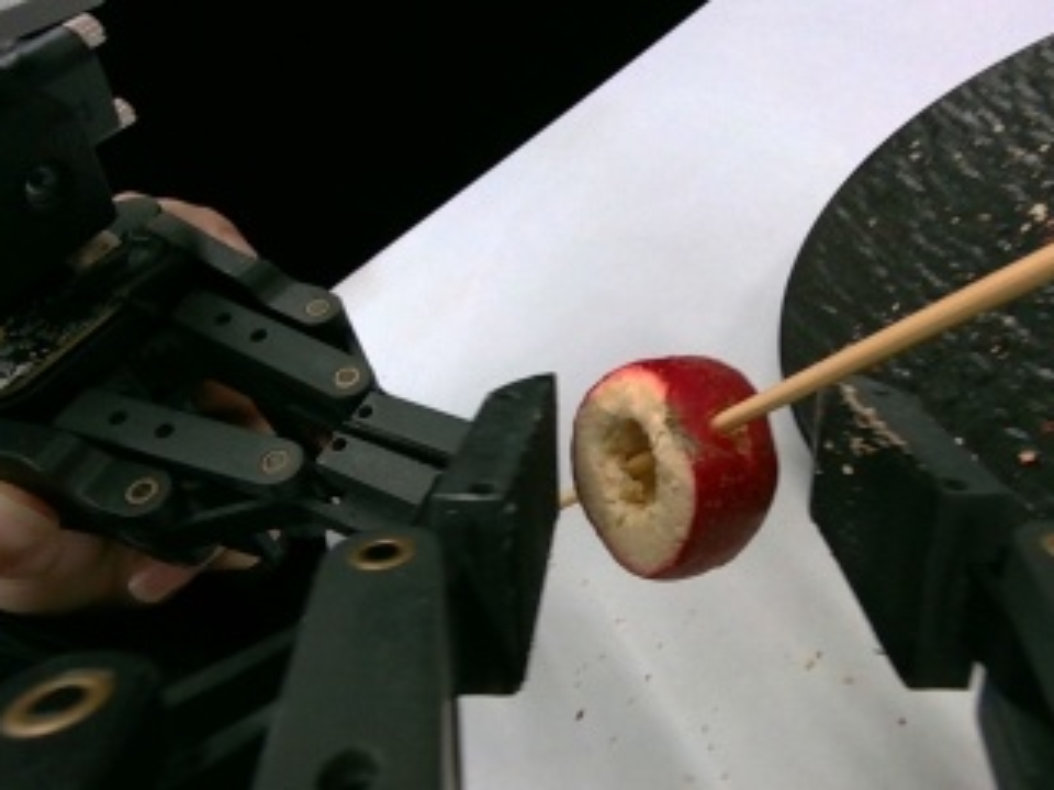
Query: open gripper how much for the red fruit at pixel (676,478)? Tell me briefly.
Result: For the red fruit at pixel (676,478), the width is 2.6cm.
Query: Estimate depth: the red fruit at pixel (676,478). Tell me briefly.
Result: Measured from the camera, the red fruit at pixel (676,478) is 8.6cm away.
